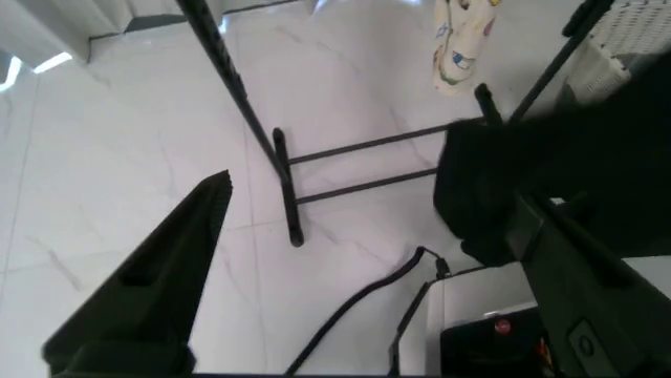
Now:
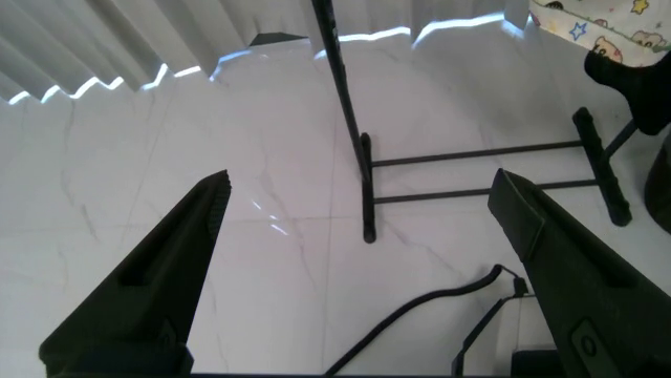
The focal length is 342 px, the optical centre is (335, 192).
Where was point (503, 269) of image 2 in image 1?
[425, 250]
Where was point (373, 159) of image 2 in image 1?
[289, 156]
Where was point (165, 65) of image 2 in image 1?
[17, 59]
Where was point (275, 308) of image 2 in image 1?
[207, 333]
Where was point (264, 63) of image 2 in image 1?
[149, 52]
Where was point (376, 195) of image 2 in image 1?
[298, 195]
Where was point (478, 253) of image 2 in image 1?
[403, 240]
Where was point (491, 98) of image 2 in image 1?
[399, 78]
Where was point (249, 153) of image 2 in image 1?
[148, 164]
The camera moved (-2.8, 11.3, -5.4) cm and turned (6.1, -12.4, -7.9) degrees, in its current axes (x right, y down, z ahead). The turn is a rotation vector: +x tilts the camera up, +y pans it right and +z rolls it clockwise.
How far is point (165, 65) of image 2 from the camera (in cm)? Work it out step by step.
Same point in image 1: (17, 59)
Lens distortion: too large to triangulate
Depth ≈ 161.3 cm
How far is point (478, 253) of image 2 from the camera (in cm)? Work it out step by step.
Same point in image 1: (403, 240)
Lens distortion: small
With the camera's turn undone = (403, 240) rotated by (-6.1, 12.4, 7.9) degrees = (476, 298)
Disparity in y = 298 - 253 = 45 px
Pixels from centre = 298 - 192 = 106 px
Depth = (focal length * move down - pixels from centre * move ahead) / disparity = (342 * 11.3 - 106 * (-5.4)) / 45 = (3864.6 - (-572.4)) / 45 = 4437 / 45 = 98.6 cm
